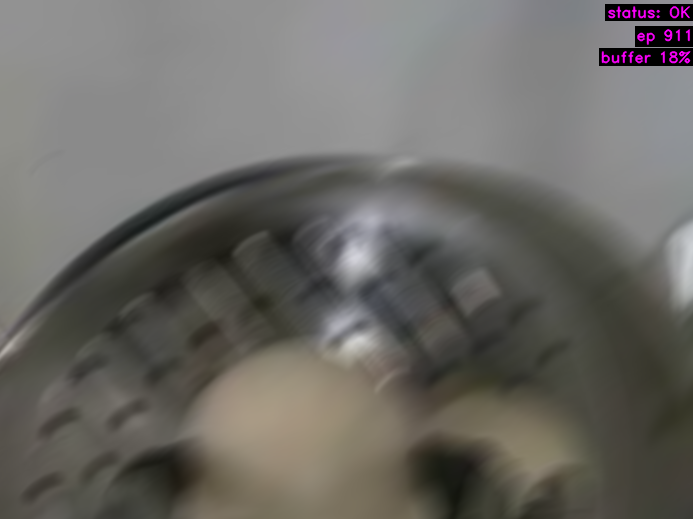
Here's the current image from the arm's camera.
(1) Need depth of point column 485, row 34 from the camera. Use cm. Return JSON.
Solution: {"answer_cm": 45.5}
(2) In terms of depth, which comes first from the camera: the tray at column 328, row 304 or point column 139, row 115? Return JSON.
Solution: {"answer": "tray at column 328, row 304"}
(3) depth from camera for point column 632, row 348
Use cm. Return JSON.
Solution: {"answer_cm": 29.9}
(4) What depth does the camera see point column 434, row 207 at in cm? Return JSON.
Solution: {"answer_cm": 29.8}
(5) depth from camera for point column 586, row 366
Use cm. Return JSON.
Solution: {"answer_cm": 32.4}
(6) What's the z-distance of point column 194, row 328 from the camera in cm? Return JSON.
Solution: {"answer_cm": 28.7}
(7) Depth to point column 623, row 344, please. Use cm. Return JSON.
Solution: {"answer_cm": 30.2}
